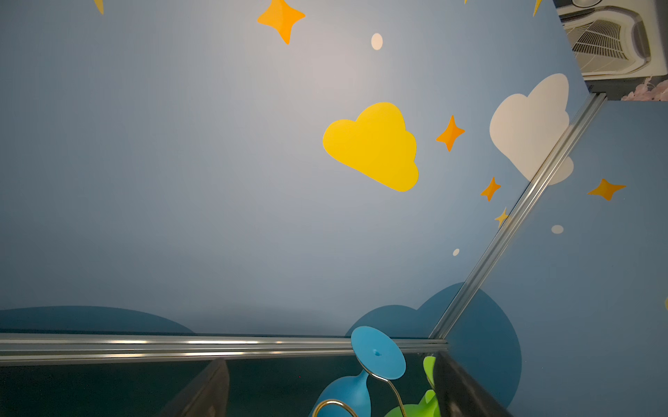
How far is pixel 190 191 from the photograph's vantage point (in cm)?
37.8

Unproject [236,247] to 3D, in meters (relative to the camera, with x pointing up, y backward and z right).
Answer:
(-0.029, -0.449, -0.178)

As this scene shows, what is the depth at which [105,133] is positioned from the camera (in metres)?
0.313

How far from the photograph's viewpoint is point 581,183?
0.658 meters

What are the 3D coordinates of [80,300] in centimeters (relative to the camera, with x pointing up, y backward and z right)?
(-10.4, -38.6, -41.1)

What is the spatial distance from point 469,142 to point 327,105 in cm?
37.3

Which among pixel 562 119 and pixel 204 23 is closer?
pixel 204 23

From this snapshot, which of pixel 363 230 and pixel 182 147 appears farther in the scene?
pixel 363 230

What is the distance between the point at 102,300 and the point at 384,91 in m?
0.596

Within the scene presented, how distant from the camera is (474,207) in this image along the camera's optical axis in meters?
0.672

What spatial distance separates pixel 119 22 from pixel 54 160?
18.2 centimetres

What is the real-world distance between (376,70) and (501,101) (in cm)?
34.4

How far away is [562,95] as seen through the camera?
0.610 m

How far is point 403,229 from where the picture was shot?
60.1 cm

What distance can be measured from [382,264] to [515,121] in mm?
471

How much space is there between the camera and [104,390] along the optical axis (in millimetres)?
392

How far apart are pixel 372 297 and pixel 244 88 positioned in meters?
0.555

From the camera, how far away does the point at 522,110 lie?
57.8 centimetres

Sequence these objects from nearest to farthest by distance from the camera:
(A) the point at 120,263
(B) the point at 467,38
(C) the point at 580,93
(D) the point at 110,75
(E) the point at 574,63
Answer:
1. (D) the point at 110,75
2. (A) the point at 120,263
3. (B) the point at 467,38
4. (E) the point at 574,63
5. (C) the point at 580,93

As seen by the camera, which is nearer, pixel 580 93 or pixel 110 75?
pixel 110 75

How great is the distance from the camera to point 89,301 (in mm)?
392

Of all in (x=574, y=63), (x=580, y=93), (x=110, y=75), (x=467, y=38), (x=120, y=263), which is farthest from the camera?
(x=580, y=93)

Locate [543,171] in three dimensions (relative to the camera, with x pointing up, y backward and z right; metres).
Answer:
(0.172, -0.712, 0.650)
